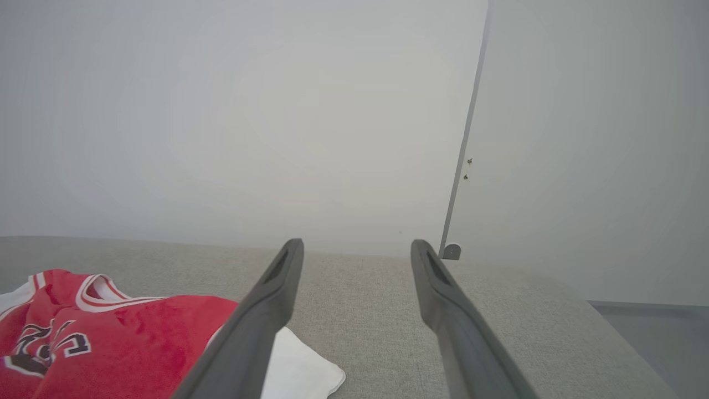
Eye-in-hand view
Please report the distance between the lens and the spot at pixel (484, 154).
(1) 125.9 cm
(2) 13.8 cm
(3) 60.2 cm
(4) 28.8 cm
(3)
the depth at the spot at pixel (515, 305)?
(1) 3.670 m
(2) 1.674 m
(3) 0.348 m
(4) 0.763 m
(3)
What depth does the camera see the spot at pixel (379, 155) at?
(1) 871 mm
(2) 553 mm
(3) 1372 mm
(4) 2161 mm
(2)
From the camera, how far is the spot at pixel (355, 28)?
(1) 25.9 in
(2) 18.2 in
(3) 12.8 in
(2)
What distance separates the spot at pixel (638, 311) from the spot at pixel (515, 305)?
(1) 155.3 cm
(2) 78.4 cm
(2)
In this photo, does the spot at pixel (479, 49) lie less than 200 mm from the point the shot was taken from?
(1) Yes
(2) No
(2)
